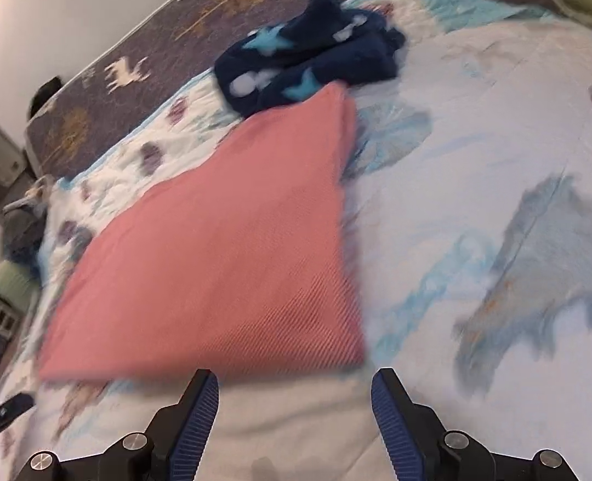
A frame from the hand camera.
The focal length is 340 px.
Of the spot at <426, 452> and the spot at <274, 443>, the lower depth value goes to the spot at <426, 452>.
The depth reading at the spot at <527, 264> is 4.8 inches.
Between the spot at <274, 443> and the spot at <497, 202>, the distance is 6.3 inches.
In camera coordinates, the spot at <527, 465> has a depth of 2.2 inches.
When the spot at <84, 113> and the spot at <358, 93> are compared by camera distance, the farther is the spot at <84, 113>.
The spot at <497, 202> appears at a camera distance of 6.1 inches.
